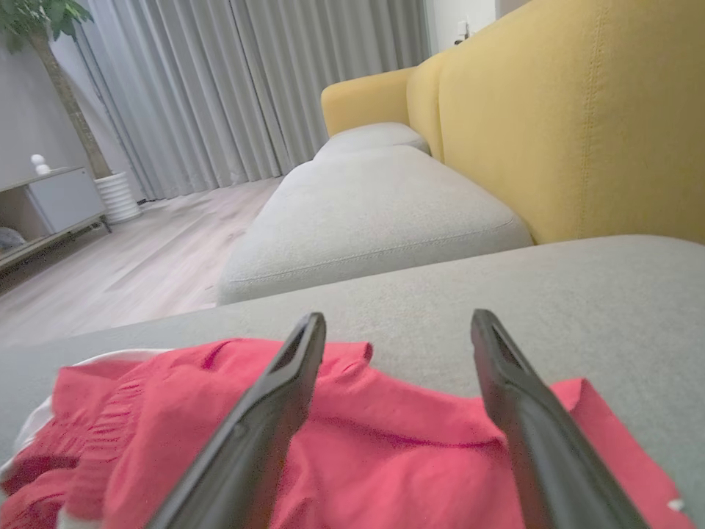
extra depth of point 156,104 over point 33,138: 73 centimeters
distance from camera to point 120,281: 179 centimeters
measured distance point 50,54 to point 653,394: 377 centimeters
point 443,65 vs point 516,416 depth delta: 130 centimeters
point 653,394 distance from lens: 19 centimeters
point 50,54 depth: 276 centimeters
